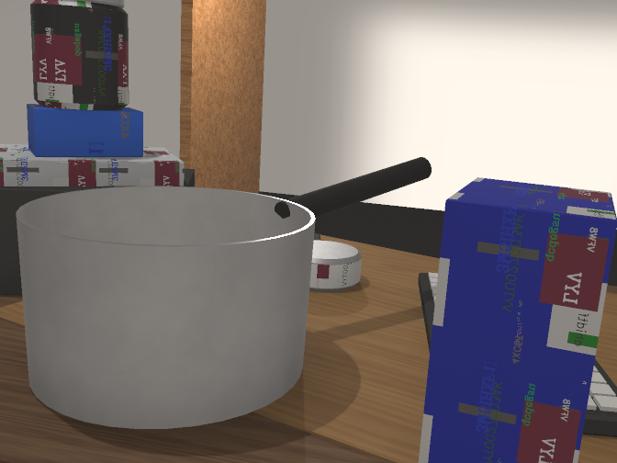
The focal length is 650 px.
In this picture, how far from the camera is the pot at pixel column 173, row 301? Give it in inches. Format: JSON

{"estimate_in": 14.9}

the box at pixel column 516, row 322 further from lens than the spot at column 37, row 43
Format: JSON

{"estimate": false}

depth of the spot at column 199, row 220
Give it in inches. Format: JSON

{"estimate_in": 22.3}

Depth to the spot at column 57, row 388, please. Give it in inches. Format: JSON

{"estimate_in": 16.1}

Tell me the distance from the camera to the spot at column 428, row 262. Give it in inches. Format: JSON

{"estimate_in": 31.5}

